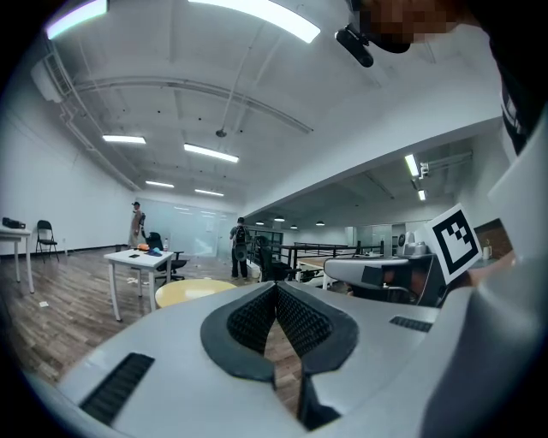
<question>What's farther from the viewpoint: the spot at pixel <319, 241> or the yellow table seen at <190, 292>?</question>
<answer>The spot at pixel <319, 241>.</answer>
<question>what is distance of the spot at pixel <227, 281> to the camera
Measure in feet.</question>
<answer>9.2ft.</answer>
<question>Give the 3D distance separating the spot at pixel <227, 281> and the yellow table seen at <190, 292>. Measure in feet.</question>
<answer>7.8ft.</answer>
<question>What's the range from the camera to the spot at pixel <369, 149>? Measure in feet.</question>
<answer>4.5ft.</answer>
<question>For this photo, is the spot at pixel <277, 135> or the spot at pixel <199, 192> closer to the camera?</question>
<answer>The spot at pixel <277, 135>.</answer>
